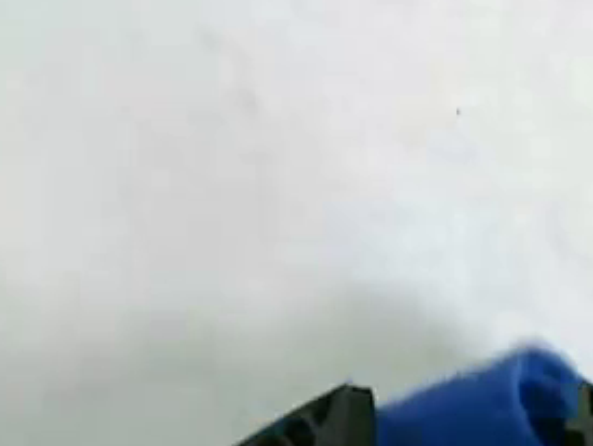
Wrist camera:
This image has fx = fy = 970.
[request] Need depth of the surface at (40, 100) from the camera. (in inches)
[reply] 6 in
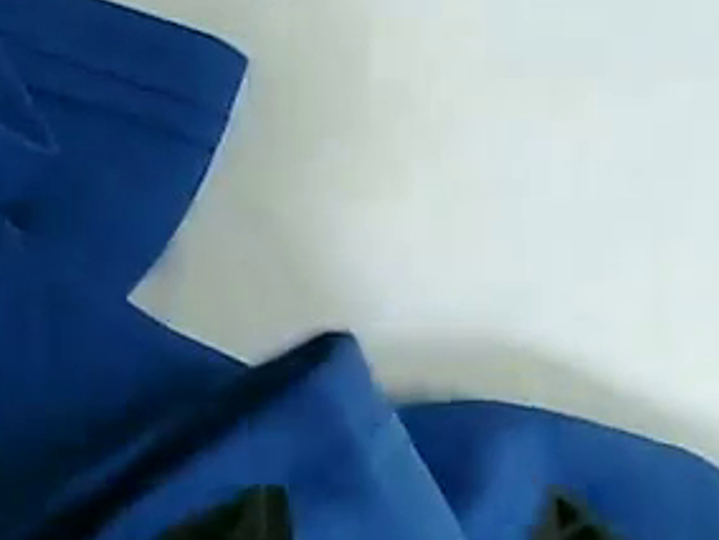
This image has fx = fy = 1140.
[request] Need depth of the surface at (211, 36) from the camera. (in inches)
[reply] 8 in
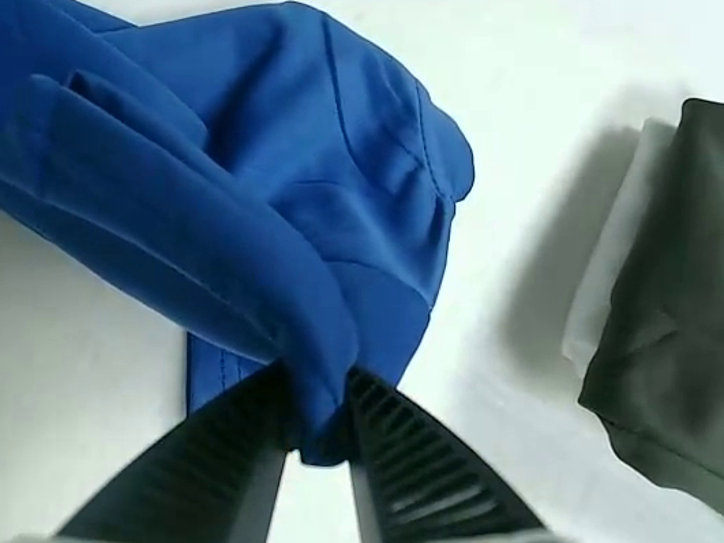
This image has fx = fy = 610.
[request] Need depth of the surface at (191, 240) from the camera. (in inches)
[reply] 5 in
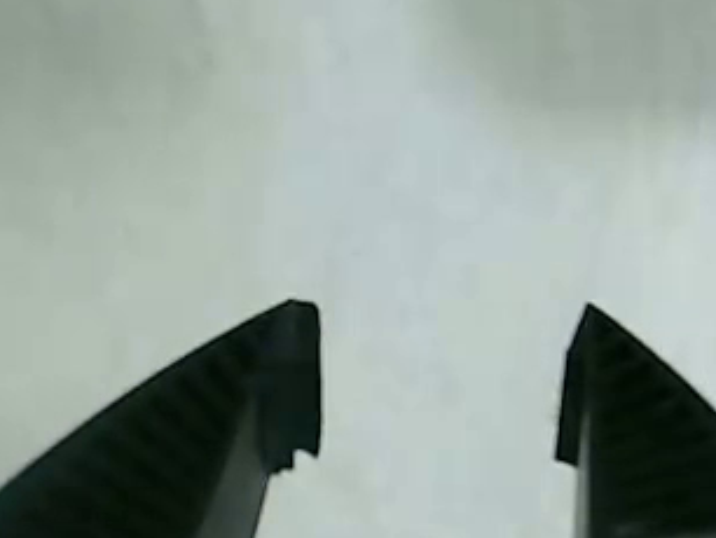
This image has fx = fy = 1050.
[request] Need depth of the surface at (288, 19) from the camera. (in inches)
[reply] 8 in
